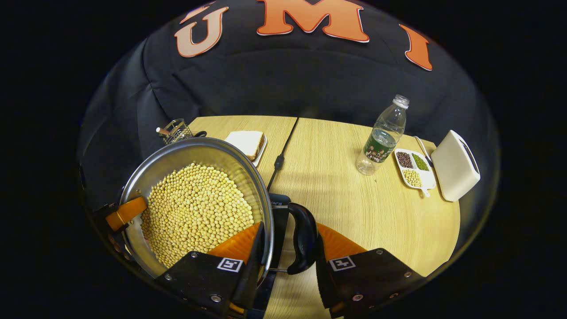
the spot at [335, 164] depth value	15 in
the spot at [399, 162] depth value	14 in
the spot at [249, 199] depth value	7 in
